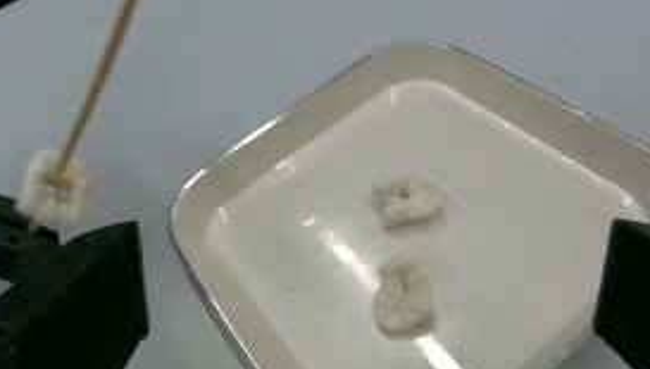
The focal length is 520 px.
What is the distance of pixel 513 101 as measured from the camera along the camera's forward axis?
0.704ft

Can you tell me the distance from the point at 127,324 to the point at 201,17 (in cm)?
29.9

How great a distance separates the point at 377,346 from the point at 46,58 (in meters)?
0.33

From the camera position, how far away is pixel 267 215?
0.730ft

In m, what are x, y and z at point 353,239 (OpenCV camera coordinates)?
(0.011, 0.022, 0.203)

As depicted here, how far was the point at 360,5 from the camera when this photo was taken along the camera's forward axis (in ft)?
1.02

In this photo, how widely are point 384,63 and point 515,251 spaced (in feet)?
0.37

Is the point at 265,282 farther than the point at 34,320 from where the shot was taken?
Yes

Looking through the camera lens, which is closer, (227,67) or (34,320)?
(34,320)

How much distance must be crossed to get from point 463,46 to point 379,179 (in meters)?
0.10

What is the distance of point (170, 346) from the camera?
0.20 m

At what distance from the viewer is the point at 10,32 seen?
0.41 meters

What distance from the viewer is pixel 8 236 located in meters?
0.17

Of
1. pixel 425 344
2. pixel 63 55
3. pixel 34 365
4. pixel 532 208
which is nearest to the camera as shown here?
pixel 34 365

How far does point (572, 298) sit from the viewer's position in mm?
166

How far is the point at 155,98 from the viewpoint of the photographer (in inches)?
11.91

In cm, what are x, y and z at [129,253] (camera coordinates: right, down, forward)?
(-3.4, 1.2, 9.0)

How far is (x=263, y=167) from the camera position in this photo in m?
0.24

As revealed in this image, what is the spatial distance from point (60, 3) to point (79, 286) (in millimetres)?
423

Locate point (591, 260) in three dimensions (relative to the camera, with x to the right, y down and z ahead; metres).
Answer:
(0.090, 0.026, 0.172)

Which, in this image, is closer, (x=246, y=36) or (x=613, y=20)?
(x=613, y=20)

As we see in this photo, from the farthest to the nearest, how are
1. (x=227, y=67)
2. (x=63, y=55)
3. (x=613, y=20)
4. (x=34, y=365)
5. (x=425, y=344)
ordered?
(x=63, y=55) → (x=227, y=67) → (x=613, y=20) → (x=425, y=344) → (x=34, y=365)

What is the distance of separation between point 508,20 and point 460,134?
8.5 centimetres
